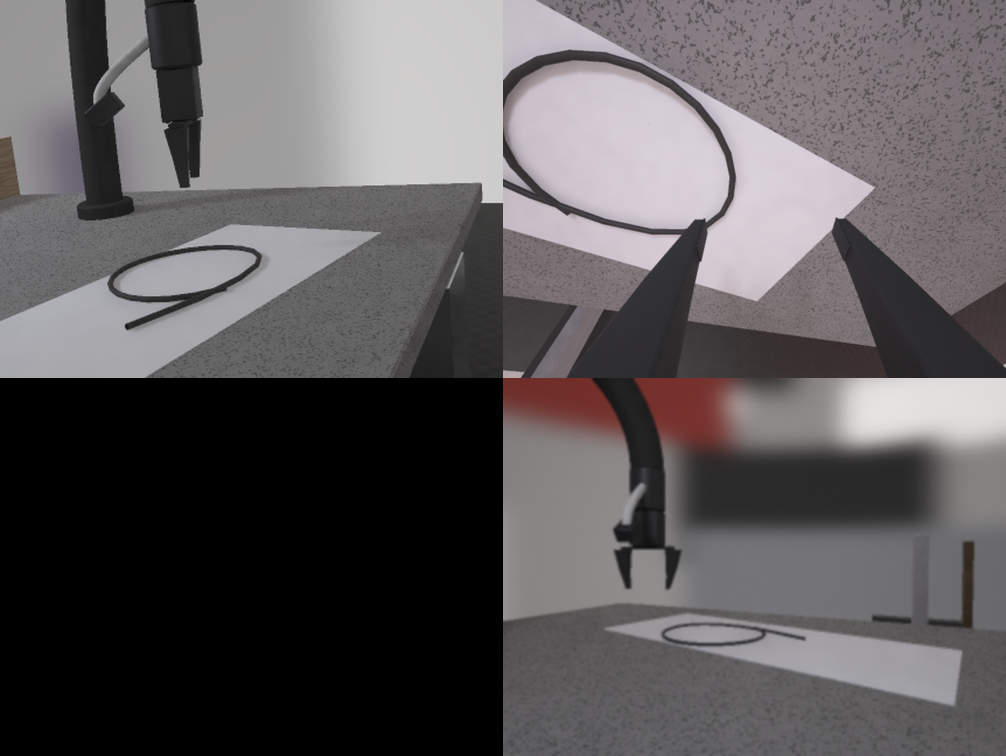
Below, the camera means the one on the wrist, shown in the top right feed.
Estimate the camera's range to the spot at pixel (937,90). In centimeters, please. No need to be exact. The spot at pixel (937,90) sits about 16 cm away.
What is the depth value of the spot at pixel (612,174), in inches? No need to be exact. Somewhere near 8 in.
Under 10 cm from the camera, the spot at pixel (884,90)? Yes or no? no
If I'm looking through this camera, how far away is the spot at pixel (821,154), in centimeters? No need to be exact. About 18 cm from the camera.
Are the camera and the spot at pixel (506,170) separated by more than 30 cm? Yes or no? no
